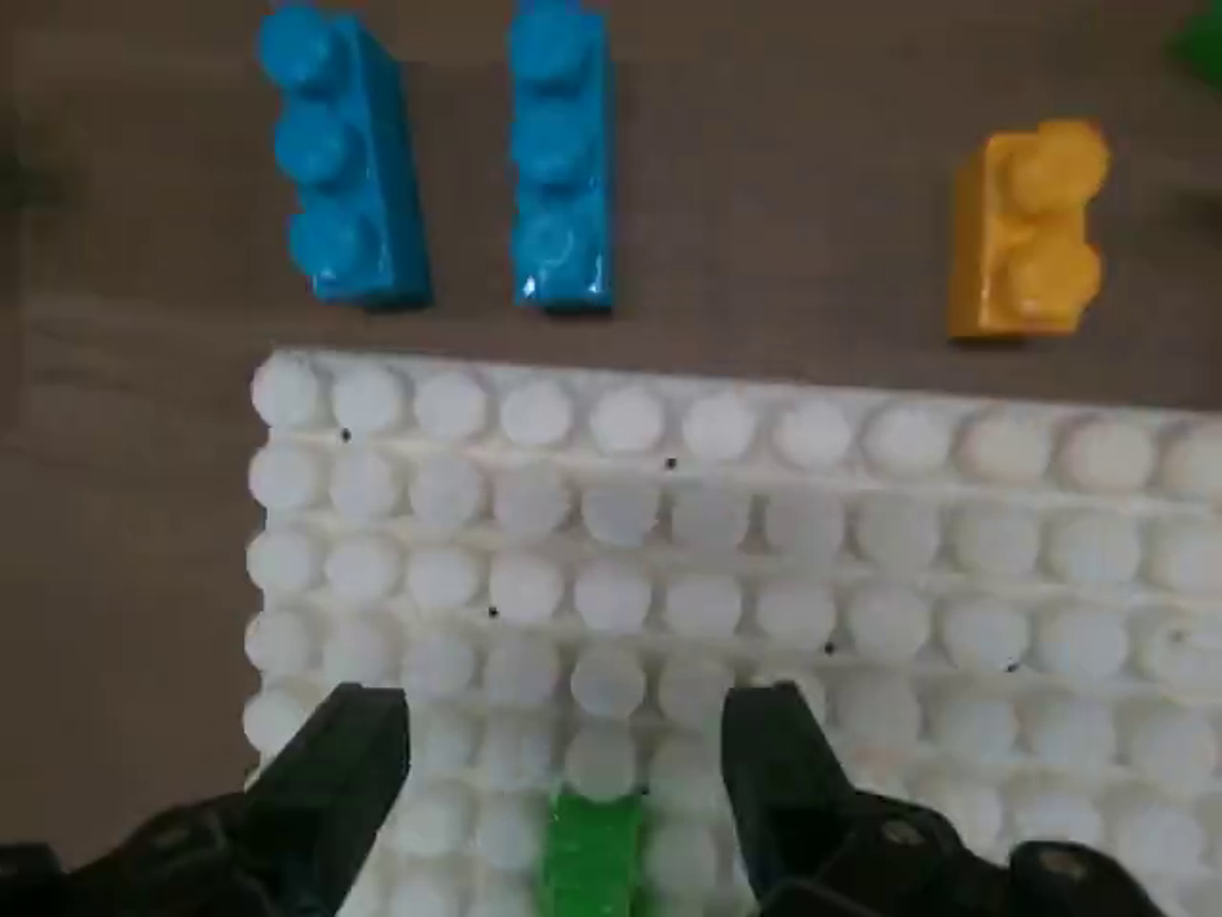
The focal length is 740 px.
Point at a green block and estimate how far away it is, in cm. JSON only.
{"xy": [592, 849], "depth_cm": 24.6}
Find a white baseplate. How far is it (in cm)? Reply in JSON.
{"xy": [558, 553], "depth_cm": 26.9}
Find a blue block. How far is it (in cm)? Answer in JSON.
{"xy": [340, 132], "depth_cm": 24.3}
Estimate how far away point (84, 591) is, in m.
0.326
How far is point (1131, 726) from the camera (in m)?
0.244
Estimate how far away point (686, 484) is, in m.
0.262
